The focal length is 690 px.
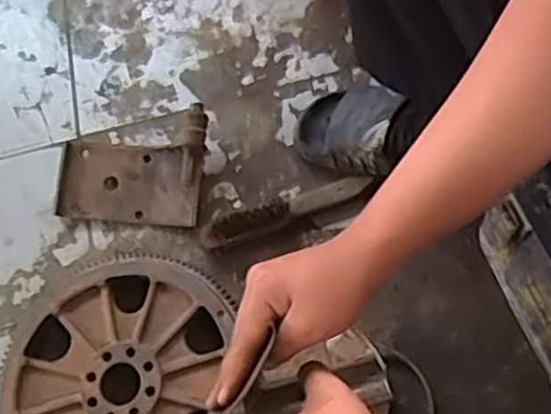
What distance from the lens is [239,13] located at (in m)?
1.025

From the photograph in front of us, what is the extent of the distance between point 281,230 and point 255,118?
161 millimetres

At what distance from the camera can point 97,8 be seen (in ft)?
3.479

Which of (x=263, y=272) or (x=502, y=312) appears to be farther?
(x=502, y=312)

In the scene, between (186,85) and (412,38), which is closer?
(412,38)

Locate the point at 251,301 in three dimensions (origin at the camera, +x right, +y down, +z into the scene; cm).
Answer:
(-1.7, 6.8, 49.9)

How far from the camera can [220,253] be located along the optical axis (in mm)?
905

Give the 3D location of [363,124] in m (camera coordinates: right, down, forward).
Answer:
(0.110, -0.102, 0.861)

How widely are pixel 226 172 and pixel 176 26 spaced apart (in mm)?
249

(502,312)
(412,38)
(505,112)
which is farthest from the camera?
(502,312)

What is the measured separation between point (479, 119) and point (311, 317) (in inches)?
7.13

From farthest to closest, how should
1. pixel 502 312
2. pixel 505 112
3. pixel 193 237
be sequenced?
pixel 193 237 → pixel 502 312 → pixel 505 112

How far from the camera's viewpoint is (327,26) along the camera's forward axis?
0.989m

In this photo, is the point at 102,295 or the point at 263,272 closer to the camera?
the point at 263,272

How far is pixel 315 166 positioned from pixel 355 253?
16.99 inches

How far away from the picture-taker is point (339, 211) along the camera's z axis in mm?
892

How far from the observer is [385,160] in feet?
2.790

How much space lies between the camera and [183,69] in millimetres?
1005

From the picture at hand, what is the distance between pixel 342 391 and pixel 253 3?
700mm

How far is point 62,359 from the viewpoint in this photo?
33.41 inches

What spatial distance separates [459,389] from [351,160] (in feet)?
1.007

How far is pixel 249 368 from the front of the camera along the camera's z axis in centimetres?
49.7

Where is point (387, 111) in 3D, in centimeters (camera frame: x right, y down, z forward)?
(13.8, -11.7, 84.6)
